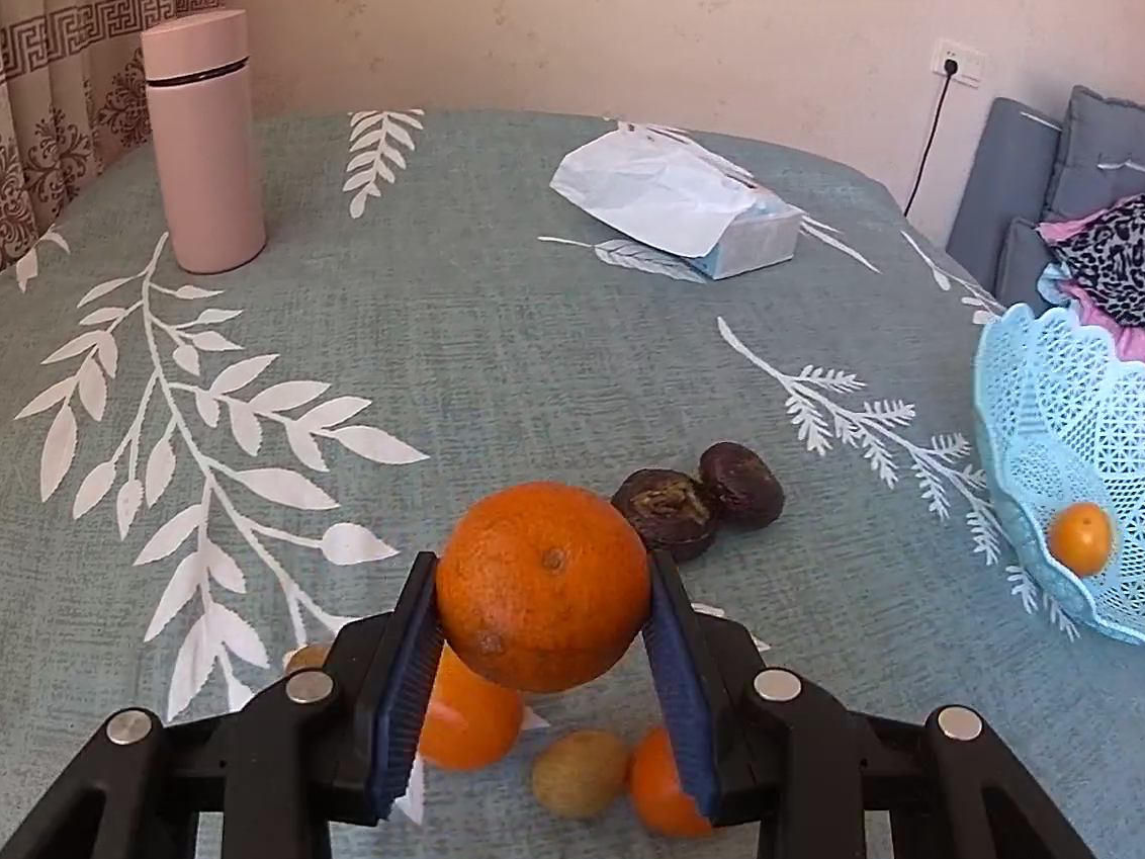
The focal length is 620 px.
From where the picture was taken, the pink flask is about 267 mm away.
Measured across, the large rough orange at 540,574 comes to 37 mm.
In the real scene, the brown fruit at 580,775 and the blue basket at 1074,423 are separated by 367 mm, point to point.
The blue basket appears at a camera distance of 288 mm.
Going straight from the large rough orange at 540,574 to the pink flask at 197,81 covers 325 mm.
